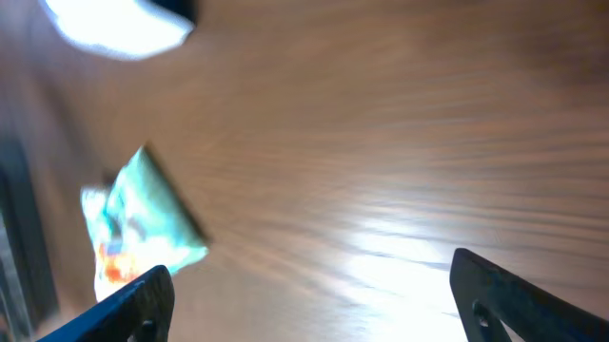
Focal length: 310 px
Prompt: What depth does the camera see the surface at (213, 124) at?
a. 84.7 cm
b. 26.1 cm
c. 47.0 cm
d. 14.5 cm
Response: b

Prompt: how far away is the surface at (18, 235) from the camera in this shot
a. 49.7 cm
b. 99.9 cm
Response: a

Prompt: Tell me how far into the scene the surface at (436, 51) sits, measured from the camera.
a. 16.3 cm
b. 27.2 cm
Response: a

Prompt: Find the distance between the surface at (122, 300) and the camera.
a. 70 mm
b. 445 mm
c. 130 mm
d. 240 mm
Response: a

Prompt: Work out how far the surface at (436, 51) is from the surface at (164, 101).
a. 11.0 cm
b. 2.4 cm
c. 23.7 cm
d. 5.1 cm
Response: c

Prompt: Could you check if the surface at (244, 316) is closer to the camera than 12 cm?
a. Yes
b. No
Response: b

